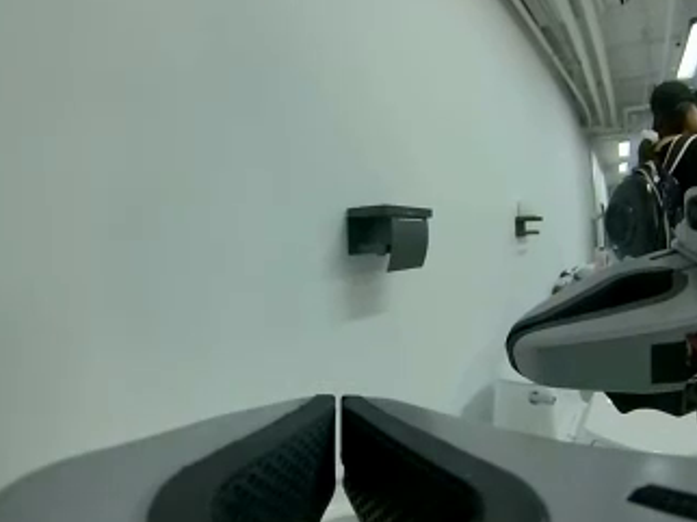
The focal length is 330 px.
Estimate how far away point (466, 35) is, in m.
1.162
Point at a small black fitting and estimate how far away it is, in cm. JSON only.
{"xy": [388, 232], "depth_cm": 62.0}
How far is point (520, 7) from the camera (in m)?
1.616
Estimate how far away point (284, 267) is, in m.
0.576
